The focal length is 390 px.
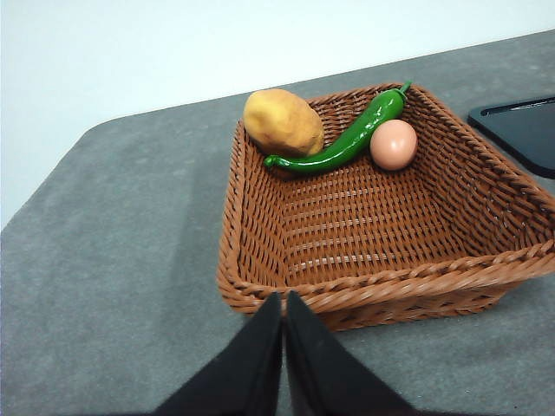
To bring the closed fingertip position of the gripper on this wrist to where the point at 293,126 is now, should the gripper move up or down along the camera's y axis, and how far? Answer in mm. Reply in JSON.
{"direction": "up", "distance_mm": 106}

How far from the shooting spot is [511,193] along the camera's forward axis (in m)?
0.247

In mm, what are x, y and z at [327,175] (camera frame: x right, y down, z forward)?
(43, -33, 393)

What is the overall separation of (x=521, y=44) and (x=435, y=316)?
2.084 ft

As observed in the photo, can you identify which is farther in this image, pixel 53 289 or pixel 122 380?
pixel 53 289

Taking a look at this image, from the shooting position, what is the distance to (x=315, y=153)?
1.289ft

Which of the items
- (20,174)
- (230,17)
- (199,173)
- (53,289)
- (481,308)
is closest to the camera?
(481,308)

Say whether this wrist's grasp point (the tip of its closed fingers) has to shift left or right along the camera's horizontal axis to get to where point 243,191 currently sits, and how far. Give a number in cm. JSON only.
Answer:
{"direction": "left", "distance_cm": 3.2}

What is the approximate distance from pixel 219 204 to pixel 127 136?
313 millimetres

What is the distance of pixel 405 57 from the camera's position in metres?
0.711

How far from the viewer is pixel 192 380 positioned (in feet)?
0.250

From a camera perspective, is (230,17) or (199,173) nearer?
(199,173)

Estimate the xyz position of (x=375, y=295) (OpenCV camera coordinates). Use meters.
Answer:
(0.045, 0.042, 0.193)

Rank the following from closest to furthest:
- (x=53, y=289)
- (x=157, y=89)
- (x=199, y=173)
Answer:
(x=53, y=289) → (x=199, y=173) → (x=157, y=89)

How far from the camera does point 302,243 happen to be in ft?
1.031

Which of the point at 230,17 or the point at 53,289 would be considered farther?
the point at 230,17

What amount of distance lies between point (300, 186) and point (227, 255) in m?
0.168

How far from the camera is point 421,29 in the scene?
686mm

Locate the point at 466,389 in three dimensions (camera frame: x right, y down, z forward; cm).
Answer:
(9.6, 9.6, 20.9)

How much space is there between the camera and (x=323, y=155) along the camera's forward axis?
1.263ft

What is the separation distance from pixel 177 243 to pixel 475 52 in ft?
2.013

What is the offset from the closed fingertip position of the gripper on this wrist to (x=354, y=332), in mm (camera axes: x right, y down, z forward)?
(43, 49, 126)

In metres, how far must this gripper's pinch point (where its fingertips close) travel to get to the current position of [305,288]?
0.077

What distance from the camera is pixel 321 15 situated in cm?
65.5

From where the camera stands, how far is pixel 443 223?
12.01 inches

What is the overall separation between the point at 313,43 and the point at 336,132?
1.023 ft

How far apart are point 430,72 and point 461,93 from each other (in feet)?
0.365
